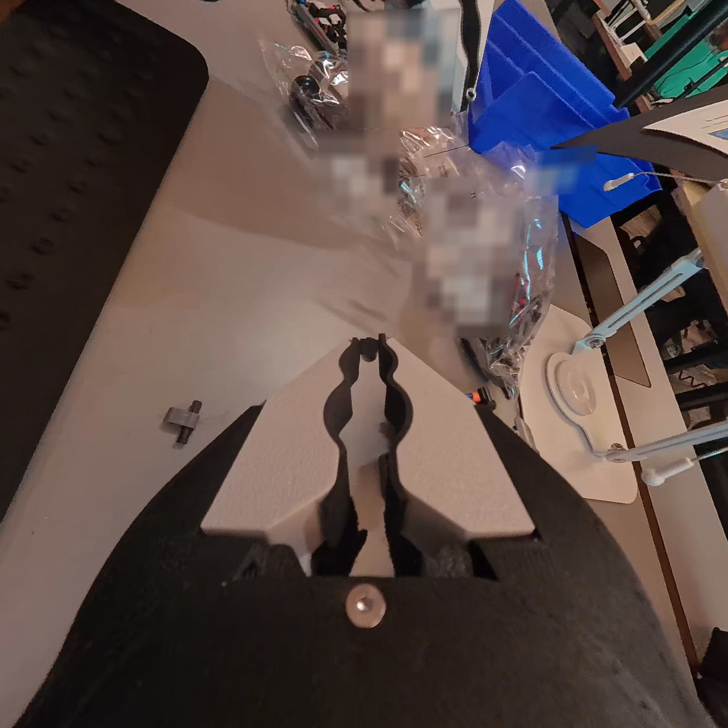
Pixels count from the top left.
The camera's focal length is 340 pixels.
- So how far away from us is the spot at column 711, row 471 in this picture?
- Estimated at 94.0 centimetres.
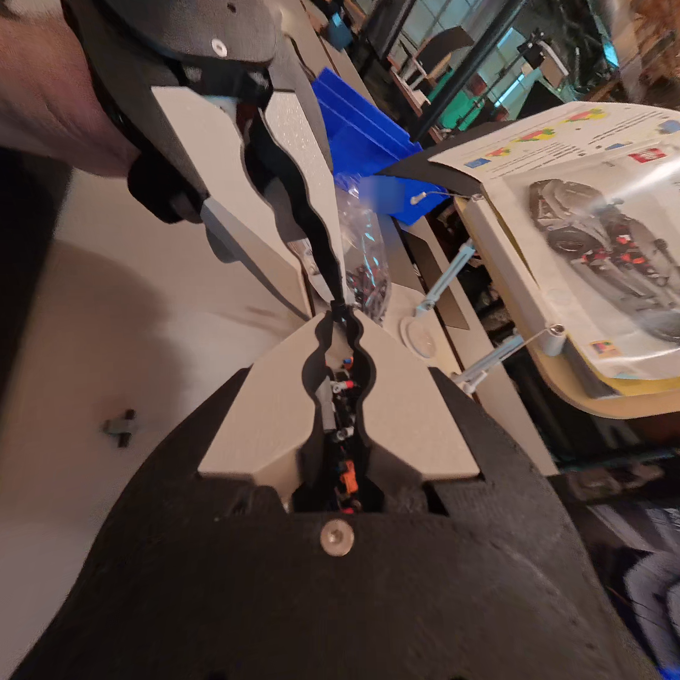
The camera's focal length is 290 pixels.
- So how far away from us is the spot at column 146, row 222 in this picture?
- Estimated at 27.1 centimetres.
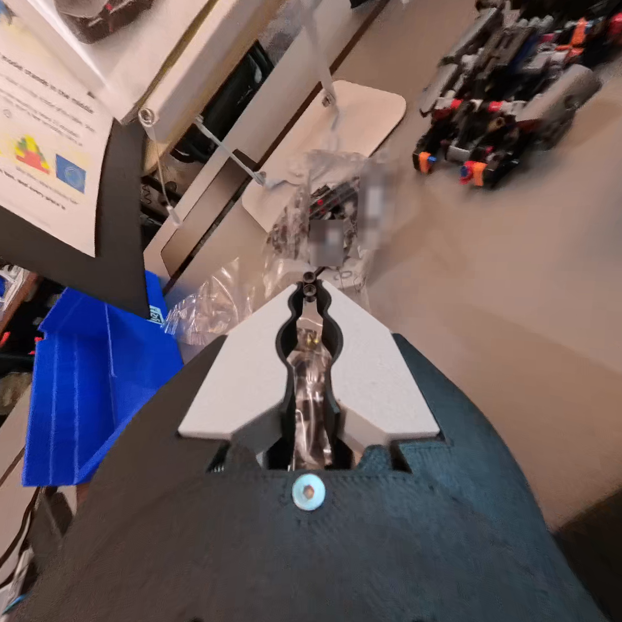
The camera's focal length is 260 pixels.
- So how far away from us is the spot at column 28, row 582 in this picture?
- Estimated at 35.1 centimetres.
